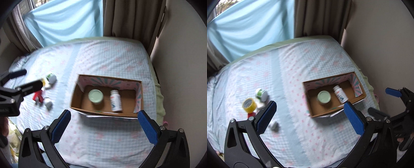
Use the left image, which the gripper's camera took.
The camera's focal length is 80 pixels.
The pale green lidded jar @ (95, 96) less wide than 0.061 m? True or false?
False
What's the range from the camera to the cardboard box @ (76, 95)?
37.2 cm
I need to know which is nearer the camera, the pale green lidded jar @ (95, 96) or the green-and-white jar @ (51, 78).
The pale green lidded jar
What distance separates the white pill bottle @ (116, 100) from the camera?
36.9 cm
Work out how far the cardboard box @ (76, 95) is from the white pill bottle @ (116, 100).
19.4 cm
